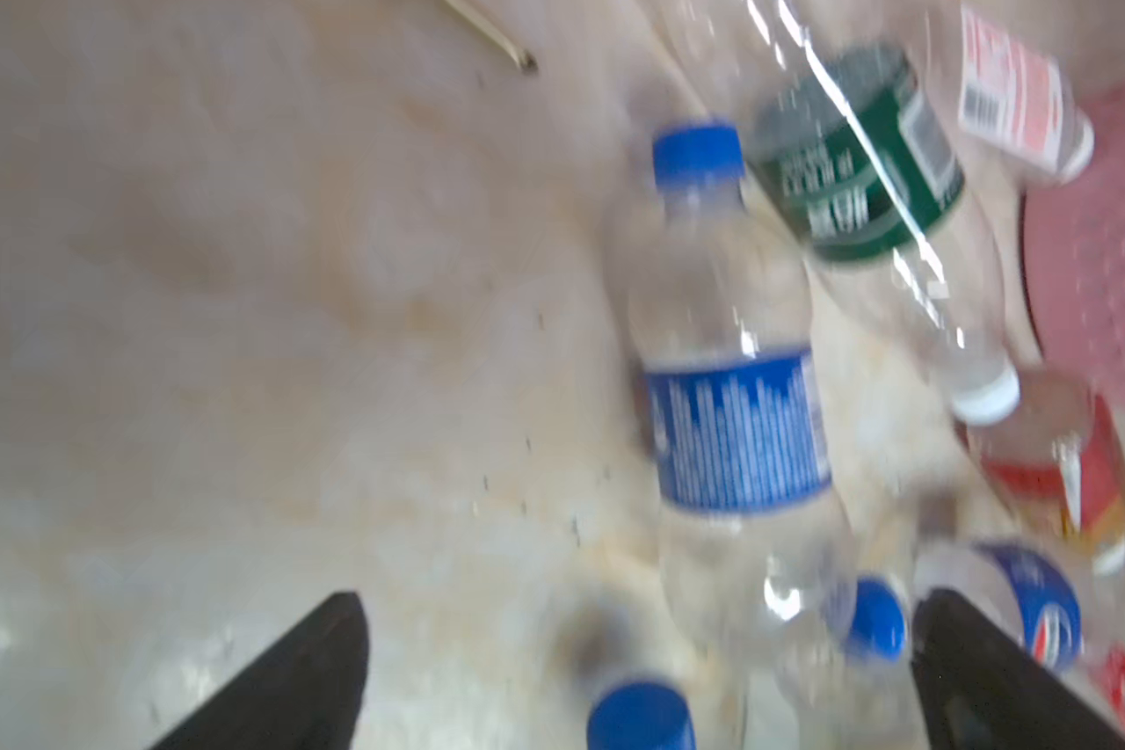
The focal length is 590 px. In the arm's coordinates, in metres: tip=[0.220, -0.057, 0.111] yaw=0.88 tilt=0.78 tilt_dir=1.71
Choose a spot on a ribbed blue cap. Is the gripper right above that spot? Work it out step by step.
Ribbed blue cap: pixel (879, 618)
Spot straight below the gripper: (453, 492)
Offset right in the picture ≈ 0.156 m
Offset up in the picture ≈ -0.060 m
Picture right, in the arm's axes = (cos(yaw), sin(yaw)) = (cos(0.88), sin(0.88)) = (0.637, 0.771)
Picture up, in the arm's axes = (-sin(yaw), cos(yaw)) = (-0.771, 0.637)
Move = offset right × picture right + offset up × picture up = 0.156 × (0.637, 0.771) + (-0.060) × (-0.771, 0.637) = (0.146, 0.082) m
Target = tip + move = (0.220, -0.057) + (0.146, 0.082) = (0.366, 0.025) m
Distance to move = √(0.146² + 0.082²) = 0.167 m
Lined up (within 0.02 m)? 0.167 ≥ 0.02, so no
